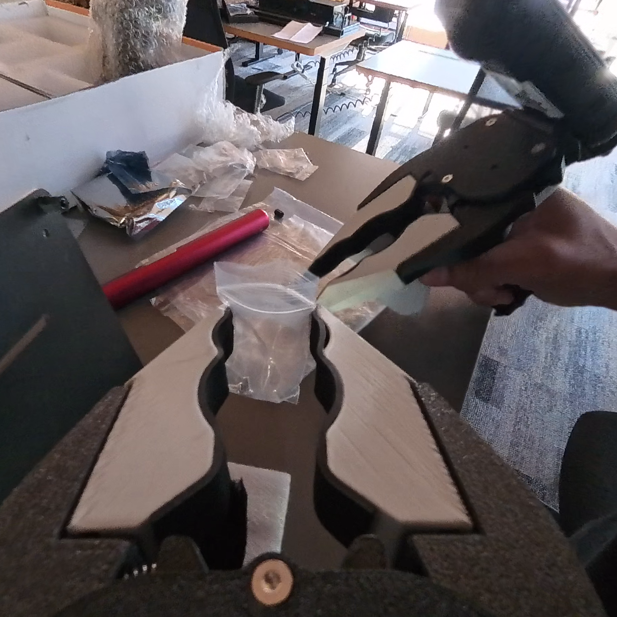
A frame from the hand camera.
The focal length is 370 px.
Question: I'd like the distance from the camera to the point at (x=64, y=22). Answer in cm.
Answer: 49.0 centimetres

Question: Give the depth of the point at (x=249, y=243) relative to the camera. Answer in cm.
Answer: 33.3 centimetres

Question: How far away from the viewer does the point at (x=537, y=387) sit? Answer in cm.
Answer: 169.0 centimetres

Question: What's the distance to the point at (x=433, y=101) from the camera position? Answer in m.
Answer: 3.863 metres

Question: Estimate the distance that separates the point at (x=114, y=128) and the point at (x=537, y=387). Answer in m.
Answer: 1.861 metres

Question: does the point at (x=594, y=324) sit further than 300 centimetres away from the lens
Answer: no

